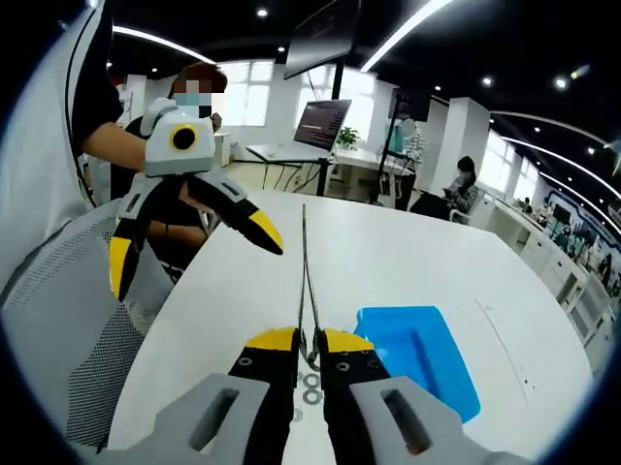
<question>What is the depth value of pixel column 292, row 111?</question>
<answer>It's roughly 3.71 metres from the lens.</answer>
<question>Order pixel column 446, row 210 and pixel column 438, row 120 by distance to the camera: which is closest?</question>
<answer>Pixel column 446, row 210.</answer>
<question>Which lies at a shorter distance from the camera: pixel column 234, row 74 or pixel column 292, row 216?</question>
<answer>Pixel column 292, row 216 is nearer.</answer>
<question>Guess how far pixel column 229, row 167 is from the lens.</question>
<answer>Close to 3.90 metres.</answer>
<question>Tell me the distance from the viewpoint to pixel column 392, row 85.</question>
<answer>Approximately 3.28 metres.</answer>
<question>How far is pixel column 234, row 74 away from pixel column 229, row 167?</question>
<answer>Approximately 2.26 metres.</answer>
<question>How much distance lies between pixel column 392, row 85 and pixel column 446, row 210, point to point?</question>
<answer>~3.39 metres</answer>
